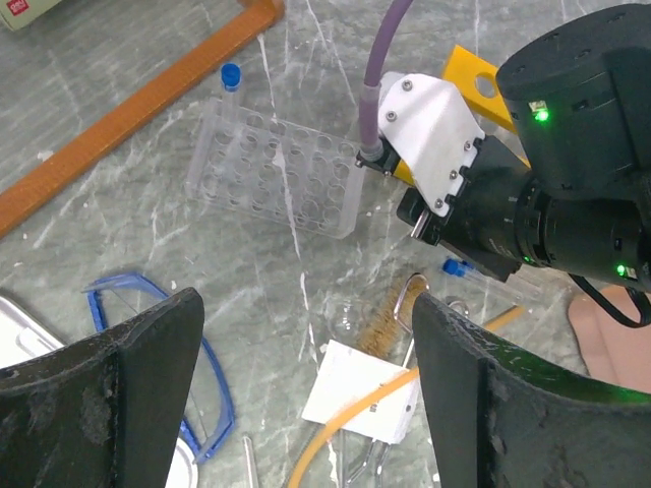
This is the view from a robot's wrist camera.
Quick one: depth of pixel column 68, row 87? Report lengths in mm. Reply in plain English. Pixel column 68, row 87 appears at a camera distance of 345 millimetres.
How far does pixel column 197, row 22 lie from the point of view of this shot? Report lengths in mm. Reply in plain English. The camera's distance to pixel column 197, row 22 comes out to 383 millimetres.
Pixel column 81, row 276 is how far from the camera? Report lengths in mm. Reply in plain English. Pixel column 81, row 276 has a depth from the camera of 322 millimetres.
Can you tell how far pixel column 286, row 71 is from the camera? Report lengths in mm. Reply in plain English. Pixel column 286, row 71 appears at a camera distance of 397 millimetres.
